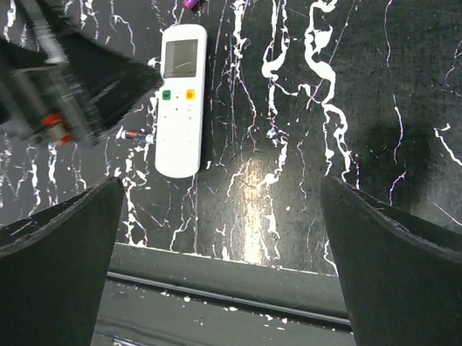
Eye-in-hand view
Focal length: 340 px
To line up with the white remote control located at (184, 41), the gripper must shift left.
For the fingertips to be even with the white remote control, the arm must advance 0.202m.
